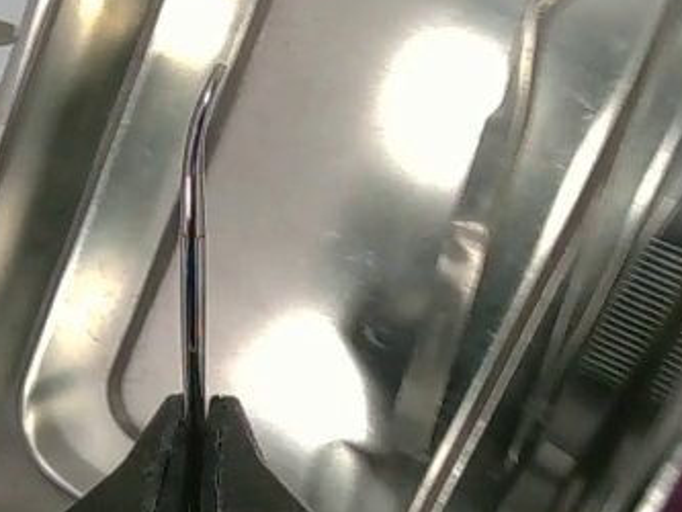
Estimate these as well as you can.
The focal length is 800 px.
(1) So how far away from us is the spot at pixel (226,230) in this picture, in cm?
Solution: Around 20.8 cm.
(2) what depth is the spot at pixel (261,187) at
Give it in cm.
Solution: Around 20.5 cm.
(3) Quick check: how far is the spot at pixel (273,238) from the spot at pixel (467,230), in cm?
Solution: Around 4.9 cm.
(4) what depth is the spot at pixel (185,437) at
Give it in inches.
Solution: Around 4.6 in.
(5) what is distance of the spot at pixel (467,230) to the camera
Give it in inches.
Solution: Around 7.6 in.
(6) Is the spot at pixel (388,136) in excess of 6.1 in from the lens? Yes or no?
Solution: Yes.
